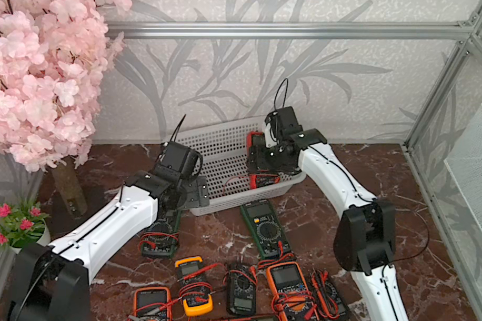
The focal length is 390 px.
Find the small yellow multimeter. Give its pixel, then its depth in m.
(199, 301), 0.858 m
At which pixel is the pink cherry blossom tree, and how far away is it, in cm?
(12, 48), 53.3 cm
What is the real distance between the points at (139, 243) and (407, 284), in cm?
66.0
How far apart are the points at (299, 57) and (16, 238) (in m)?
0.841
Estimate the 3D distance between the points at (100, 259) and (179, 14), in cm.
67.2
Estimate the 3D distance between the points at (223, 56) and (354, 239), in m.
0.615
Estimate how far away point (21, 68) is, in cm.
56.9
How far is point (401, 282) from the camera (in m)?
0.940
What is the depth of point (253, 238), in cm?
99.7
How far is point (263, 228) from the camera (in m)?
1.008
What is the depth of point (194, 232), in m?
1.025
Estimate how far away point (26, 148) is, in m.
0.656
